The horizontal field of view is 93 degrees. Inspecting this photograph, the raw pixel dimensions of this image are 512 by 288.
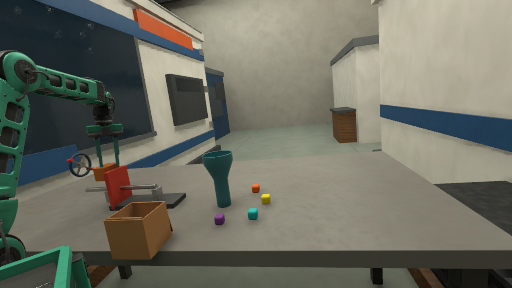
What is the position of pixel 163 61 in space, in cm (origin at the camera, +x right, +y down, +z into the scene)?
(-159.3, -142.1, 423.5)

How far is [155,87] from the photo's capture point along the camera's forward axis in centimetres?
393.1

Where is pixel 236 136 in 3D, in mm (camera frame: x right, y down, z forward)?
(-717, -276, 9039)

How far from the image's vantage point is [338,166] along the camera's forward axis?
1.308 m

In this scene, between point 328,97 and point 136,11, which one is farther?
point 328,97

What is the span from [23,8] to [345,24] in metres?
9.580

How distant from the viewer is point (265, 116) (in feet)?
34.226

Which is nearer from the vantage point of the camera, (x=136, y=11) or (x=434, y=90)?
(x=434, y=90)

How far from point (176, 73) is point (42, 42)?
2.564m

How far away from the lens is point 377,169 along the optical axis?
1191 millimetres

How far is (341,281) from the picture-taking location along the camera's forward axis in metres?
1.636

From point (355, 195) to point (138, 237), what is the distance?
0.746 metres

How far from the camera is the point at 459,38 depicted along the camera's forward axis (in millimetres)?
1937

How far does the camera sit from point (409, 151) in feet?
9.860

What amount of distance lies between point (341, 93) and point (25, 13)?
688.7 centimetres

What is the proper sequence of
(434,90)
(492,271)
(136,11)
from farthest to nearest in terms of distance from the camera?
(136,11), (434,90), (492,271)

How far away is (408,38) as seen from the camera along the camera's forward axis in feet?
9.150

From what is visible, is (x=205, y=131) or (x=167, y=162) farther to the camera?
(x=205, y=131)

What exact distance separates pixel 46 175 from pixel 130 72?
171.2cm

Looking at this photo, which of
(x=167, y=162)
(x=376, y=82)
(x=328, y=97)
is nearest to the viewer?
(x=167, y=162)

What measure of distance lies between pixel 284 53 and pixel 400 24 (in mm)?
7216

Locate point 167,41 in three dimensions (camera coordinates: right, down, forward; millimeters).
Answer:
(-1550, -1795, 4306)

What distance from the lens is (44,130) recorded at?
2.120 metres
